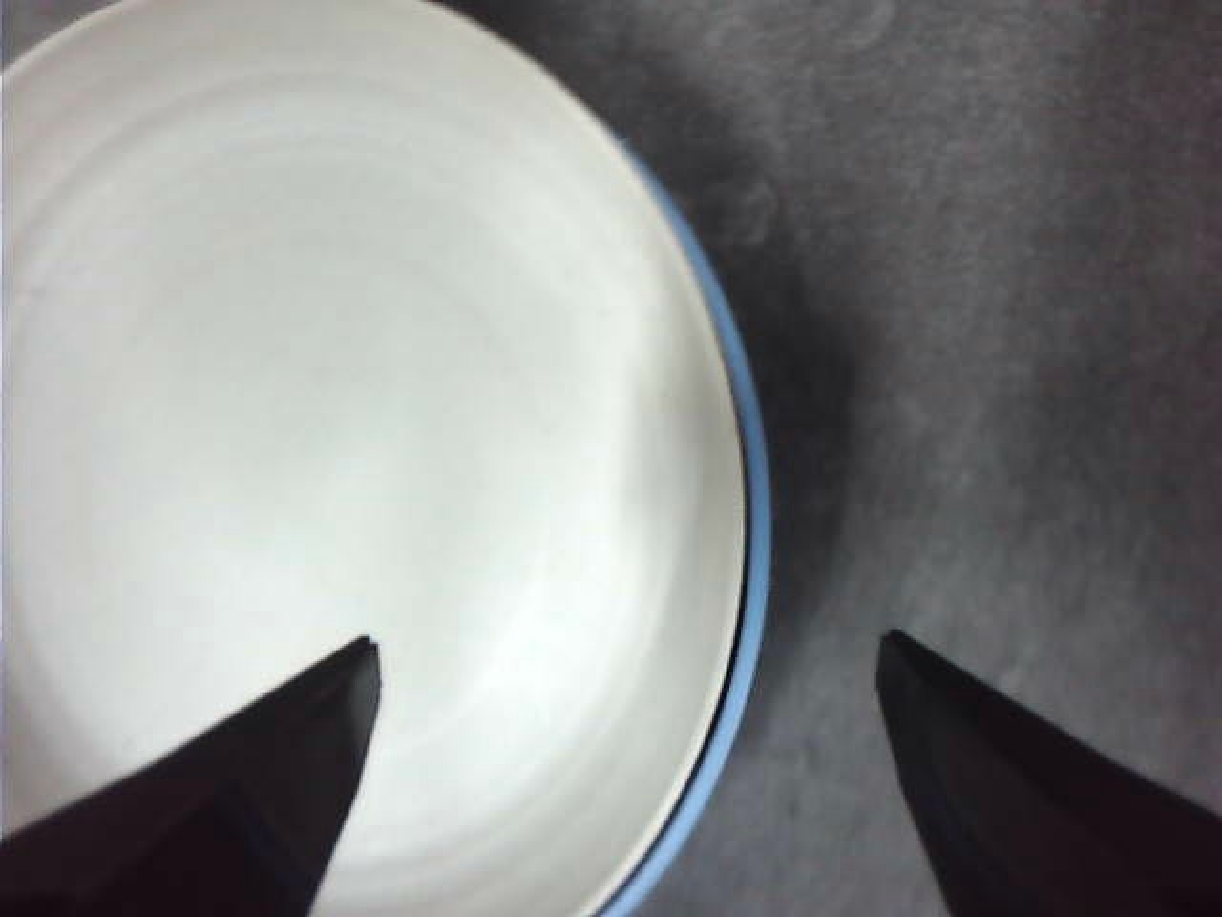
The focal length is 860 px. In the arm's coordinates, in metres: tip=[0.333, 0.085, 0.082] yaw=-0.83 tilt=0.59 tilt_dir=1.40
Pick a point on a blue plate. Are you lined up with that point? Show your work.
Blue plate: pixel (749, 476)
Spot straight below the gripper: (707, 633)
Gap right in the picture ≈ 0.010 m
Gap up in the picture ≈ 0.029 m
Picture right, in the arm's axes = (cos(yaw), sin(yaw)) = (cos(-0.83), sin(-0.83)) = (0.675, -0.738)
Picture up, in the arm's axes = (-sin(yaw), cos(yaw)) = (0.738, 0.675)
Move = gap right · picture right + gap up · picture up = 0.010 · (0.675, -0.738) + 0.029 · (0.738, 0.675) = (0.028, 0.012) m
Target = tip + move = (0.333, 0.085) + (0.028, 0.012) = (0.361, 0.097) m
Length of the move = √(0.028² + 0.012²) = 0.030 m
Lined up (within 0.02 m)? 0.030 ≥ 0.02, so no
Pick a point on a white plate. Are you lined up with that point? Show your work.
White plate: pixel (344, 440)
Spot straight below the gripper: (707, 633)
Gap right in the picture ≈ -0.090 m
Gap up in the picture ≈ 0.039 m
Picture right, in the arm's axes = (cos(yaw), sin(yaw)) = (cos(-0.83), sin(-0.83)) = (0.675, -0.738)
Picture up, in the arm's axes = (-sin(yaw), cos(yaw)) = (0.738, 0.675)
Move = gap right · picture right + gap up · picture up = -0.090 · (0.675, -0.738) + 0.039 · (0.738, 0.675) = (-0.032, 0.093) m
Target = tip + move = (0.333, 0.085) + (-0.032, 0.093) = (0.301, 0.178) m
Length of the move = √((-0.032)² + 0.093²) = 0.098 m
Lined up (within 0.02 m)? 0.098 ≥ 0.02, so no
